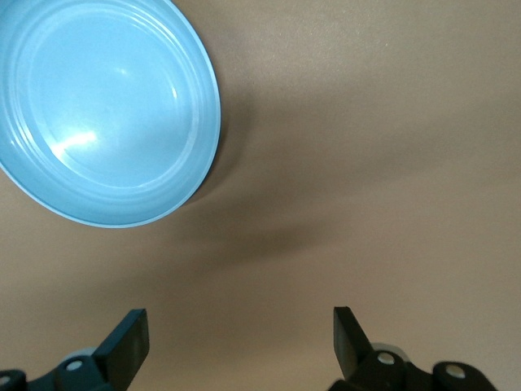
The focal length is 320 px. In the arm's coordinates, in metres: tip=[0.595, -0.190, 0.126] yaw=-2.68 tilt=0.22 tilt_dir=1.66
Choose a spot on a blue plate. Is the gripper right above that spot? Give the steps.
Blue plate: pixel (106, 115)
Where the gripper would land: (260, 217)
Gap right in the image ≈ -0.126 m
Gap up in the image ≈ 0.092 m
Image right, in the arm's axes = (cos(yaw), sin(yaw)) = (cos(-2.68), sin(-2.68)) = (-0.895, -0.445)
Image up, in the arm's axes = (-sin(yaw), cos(yaw)) = (0.445, -0.895)
Move = gap right × image right + gap up × image up = -0.126 × (-0.895, -0.445) + 0.092 × (0.445, -0.895) = (0.154, -0.026) m
New position = tip + move = (0.595, -0.190) + (0.154, -0.026) = (0.749, -0.216) m
Length of the move = √(0.154² + (-0.026)²) = 0.156 m
Lined up (within 0.02 m)? 0.156 ≥ 0.02, so no
